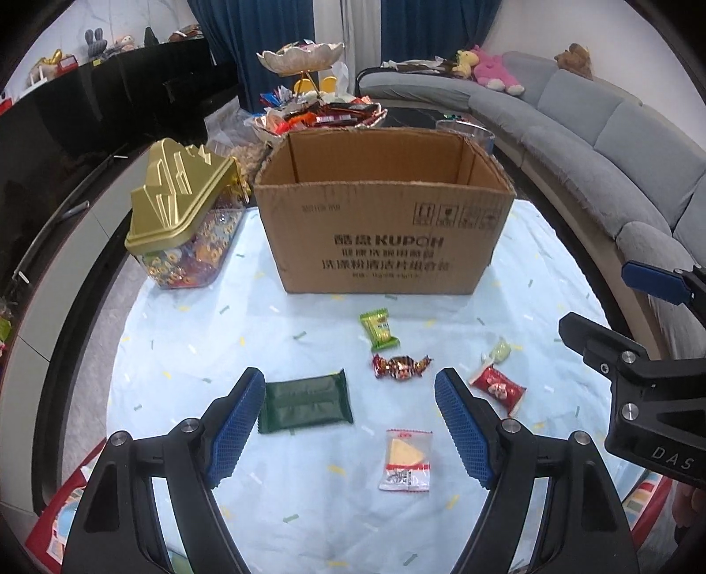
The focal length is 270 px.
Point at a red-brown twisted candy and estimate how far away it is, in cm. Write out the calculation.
Position in the image: (400, 367)
Edges: (372, 366), (426, 369)
Span in pixels = sqrt((426 - 372)^2 + (369 - 366)^2) = 54 px
True span ≈ 5.4 cm
Depth = focal length * true span / span in pixels = 270 * 5.4 / 54 = 27.0 cm
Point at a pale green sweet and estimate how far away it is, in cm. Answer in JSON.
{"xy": [498, 351], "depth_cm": 25.9}
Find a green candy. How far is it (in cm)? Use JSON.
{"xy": [377, 328], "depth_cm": 27.6}
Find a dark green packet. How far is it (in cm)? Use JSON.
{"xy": [306, 401], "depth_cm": 23.8}
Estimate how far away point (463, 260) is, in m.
0.262
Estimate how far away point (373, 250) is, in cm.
25.8
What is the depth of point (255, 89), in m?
1.812
